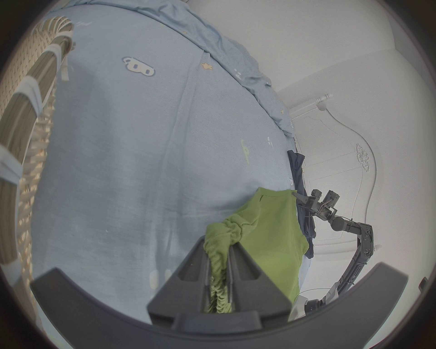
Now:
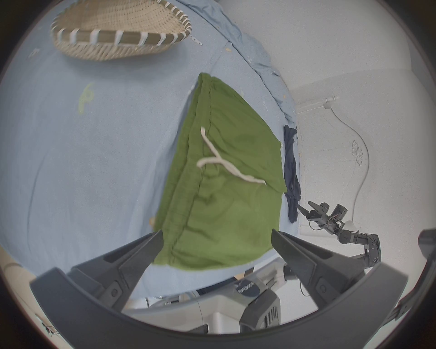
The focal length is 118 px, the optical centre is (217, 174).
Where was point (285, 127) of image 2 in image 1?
[290, 152]
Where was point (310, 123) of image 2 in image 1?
[308, 130]
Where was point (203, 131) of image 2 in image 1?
moved
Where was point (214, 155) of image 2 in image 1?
moved
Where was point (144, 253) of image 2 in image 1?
on the gripper
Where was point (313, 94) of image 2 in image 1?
[302, 94]
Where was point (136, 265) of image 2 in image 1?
on the gripper
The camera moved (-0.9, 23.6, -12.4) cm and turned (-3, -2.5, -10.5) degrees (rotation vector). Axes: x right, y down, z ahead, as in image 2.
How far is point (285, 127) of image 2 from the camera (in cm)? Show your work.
Same point in image 1: (290, 152)
Lens distortion: too large to triangulate
Estimated depth: about 64.9 cm
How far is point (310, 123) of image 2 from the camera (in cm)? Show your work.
Same point in image 1: (308, 130)
Lens distortion: too large to triangulate
Estimated depth: about 98.2 cm
